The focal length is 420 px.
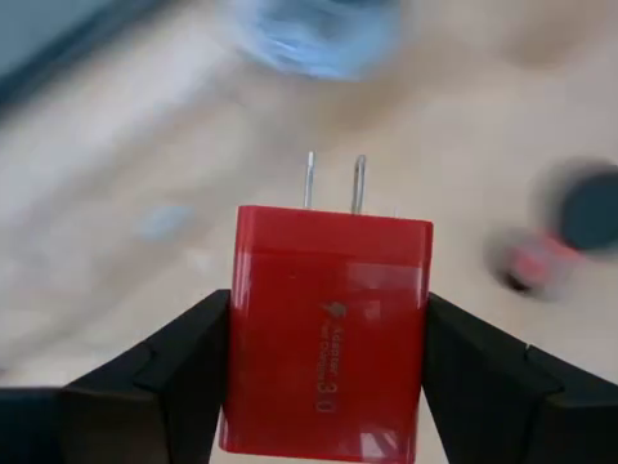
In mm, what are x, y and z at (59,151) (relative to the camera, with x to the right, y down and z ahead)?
(-233, -75, 373)

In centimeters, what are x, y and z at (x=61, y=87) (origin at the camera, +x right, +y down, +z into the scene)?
(-24.7, -14.4, 39.8)

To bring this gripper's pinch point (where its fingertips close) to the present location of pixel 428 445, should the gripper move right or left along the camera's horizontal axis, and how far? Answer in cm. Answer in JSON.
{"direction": "right", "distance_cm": 7.2}

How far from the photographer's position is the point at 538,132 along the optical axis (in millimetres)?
328

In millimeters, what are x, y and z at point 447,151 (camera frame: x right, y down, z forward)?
(107, -62, 331)

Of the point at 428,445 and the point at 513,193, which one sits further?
the point at 513,193

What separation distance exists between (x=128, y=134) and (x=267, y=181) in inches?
5.62

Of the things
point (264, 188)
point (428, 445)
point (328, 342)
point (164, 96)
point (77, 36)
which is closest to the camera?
point (328, 342)

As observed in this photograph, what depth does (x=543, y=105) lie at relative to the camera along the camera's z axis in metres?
0.34

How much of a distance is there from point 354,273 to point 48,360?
315 millimetres

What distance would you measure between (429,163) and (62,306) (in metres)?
0.31

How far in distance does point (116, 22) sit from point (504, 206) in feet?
1.33

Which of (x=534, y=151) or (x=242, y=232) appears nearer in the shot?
(x=242, y=232)

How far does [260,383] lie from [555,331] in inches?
10.10

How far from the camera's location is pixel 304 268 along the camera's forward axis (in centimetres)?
9.3

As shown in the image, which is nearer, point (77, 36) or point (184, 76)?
point (184, 76)

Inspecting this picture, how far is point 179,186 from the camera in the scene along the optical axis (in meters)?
0.35

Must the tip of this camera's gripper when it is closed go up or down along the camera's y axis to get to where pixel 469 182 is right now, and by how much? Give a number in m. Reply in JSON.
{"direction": "up", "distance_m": 0.057}

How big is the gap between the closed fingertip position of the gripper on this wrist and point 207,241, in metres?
0.23

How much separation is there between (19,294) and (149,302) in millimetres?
118

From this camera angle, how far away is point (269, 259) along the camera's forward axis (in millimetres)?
93

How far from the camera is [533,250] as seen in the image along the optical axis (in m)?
0.29

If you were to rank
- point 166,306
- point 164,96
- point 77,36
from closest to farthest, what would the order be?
point 166,306 < point 164,96 < point 77,36

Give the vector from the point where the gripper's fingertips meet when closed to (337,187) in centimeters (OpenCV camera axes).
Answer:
(2.0, -5.5, 22.1)

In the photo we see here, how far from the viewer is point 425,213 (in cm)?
31.6

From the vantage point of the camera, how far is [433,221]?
0.31m

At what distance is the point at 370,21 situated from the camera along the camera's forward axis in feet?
1.11
